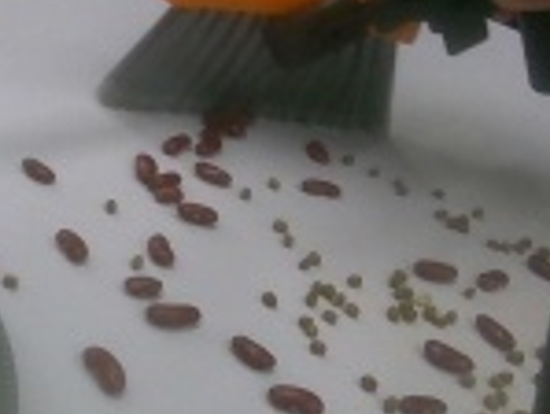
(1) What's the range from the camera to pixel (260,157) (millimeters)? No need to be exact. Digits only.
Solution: 369
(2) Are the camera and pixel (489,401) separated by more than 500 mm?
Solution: No
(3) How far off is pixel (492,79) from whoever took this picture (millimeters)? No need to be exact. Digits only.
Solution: 549
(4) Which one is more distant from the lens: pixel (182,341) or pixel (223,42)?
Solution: pixel (223,42)
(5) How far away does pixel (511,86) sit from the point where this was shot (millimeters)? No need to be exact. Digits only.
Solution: 549
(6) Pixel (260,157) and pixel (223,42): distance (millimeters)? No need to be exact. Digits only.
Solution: 99
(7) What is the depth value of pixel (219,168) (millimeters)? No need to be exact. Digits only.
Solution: 342
